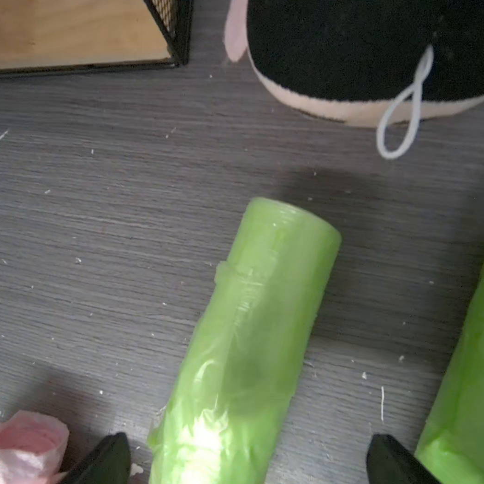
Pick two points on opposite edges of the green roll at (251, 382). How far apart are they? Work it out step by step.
Physical span ≈ 5.2 cm
Opposite edges: (184, 360), (292, 396)
Span in the image = √((292 − 184)² + (396 − 360)²) = 114 px
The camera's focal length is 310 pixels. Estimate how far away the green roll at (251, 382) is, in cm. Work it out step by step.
Depth = focal length × physical span / span in the image = 310 × 5.2 / 114 = 14.1 cm
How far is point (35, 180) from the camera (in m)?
0.22
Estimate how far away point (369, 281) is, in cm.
17.0
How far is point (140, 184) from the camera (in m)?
0.20
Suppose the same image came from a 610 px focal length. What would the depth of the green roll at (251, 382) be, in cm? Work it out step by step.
Depth = focal length × physical span / span in the image = 610 × 5.2 / 114 = 27.8 cm
